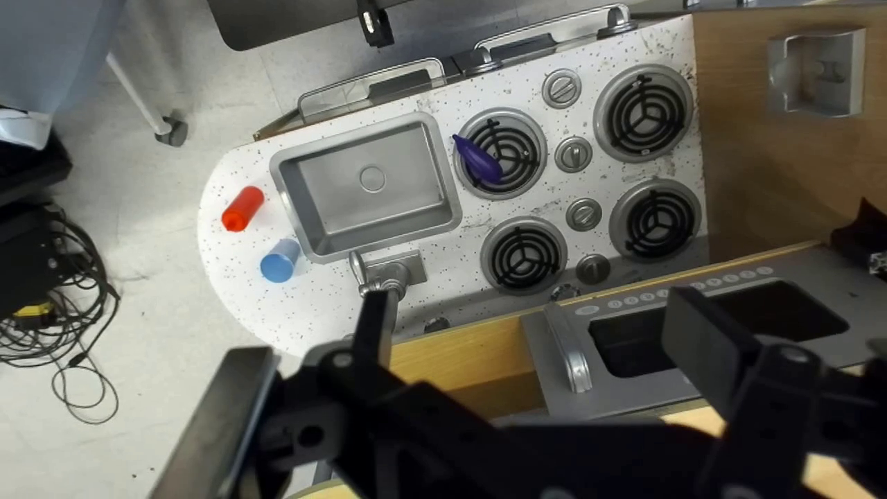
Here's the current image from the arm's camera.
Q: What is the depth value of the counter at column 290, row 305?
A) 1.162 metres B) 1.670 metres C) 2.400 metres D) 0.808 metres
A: D
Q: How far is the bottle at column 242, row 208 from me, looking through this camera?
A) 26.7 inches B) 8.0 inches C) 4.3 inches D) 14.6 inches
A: A
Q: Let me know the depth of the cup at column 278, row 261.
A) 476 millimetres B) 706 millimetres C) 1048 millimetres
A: B
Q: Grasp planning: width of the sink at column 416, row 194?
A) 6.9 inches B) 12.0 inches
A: A
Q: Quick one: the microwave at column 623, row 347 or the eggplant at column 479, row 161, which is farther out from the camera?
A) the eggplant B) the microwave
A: A
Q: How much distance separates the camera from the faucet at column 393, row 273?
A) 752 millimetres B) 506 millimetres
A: A
